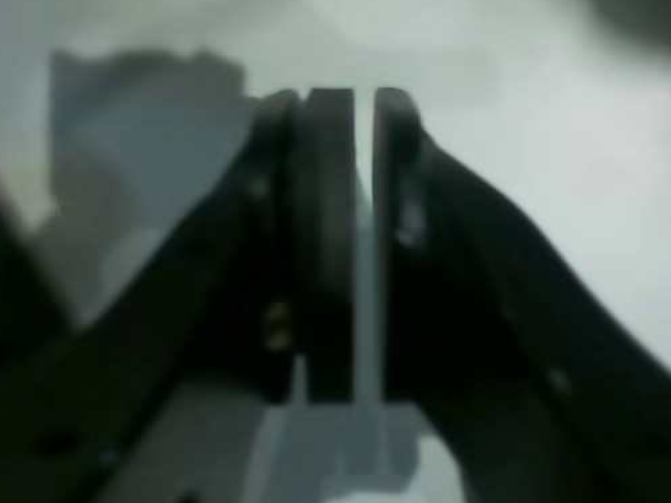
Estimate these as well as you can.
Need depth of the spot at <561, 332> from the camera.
2.7 inches
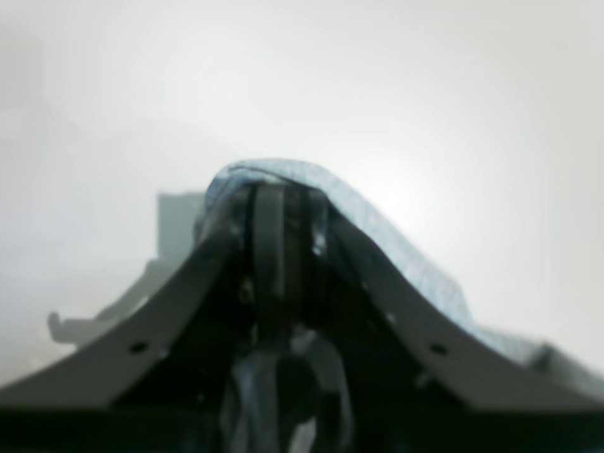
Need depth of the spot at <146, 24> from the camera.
5.9 inches
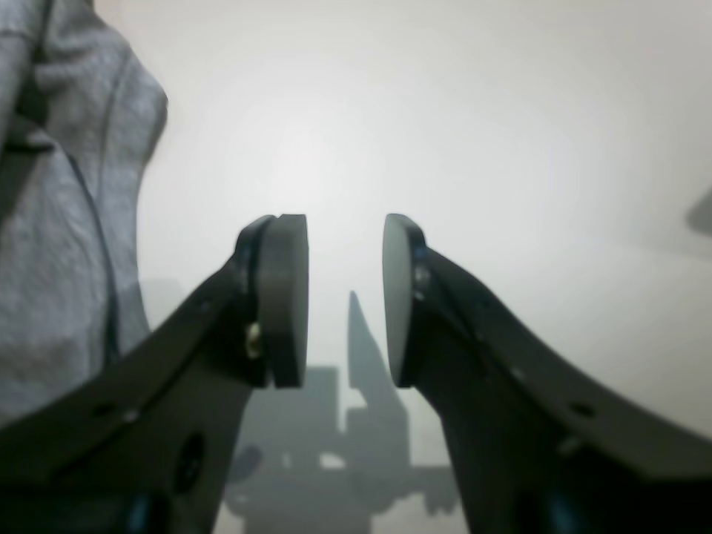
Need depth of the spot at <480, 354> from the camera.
2.7 inches
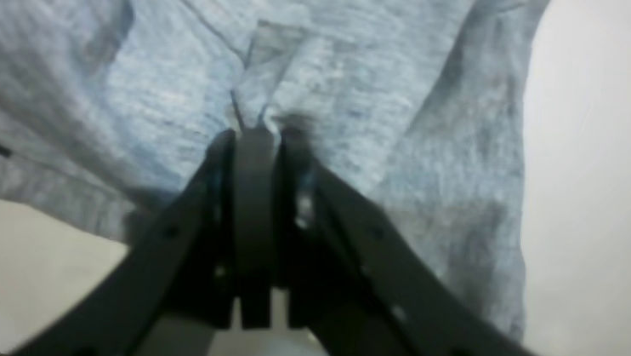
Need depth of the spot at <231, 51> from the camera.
5.8 inches
